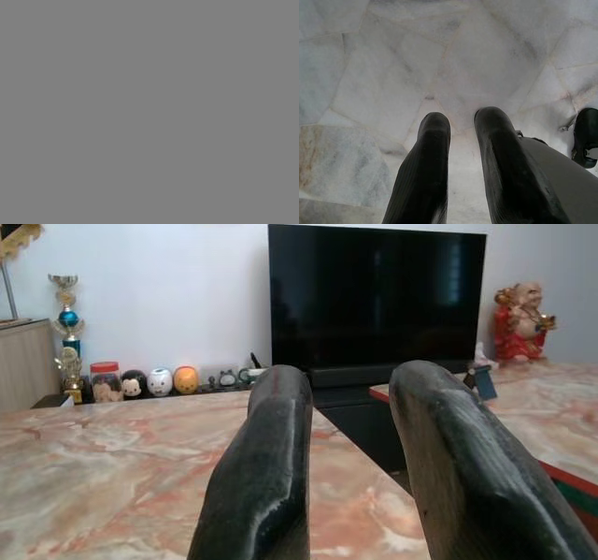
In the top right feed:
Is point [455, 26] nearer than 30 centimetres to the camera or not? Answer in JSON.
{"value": false}
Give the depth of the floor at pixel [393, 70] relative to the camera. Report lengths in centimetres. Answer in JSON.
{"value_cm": 68.1}
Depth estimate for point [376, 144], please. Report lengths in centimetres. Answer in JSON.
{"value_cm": 71.7}
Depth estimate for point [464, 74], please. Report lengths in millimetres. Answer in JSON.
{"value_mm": 649}
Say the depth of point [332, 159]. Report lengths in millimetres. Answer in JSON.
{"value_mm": 747}
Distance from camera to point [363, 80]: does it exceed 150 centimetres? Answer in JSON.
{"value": false}
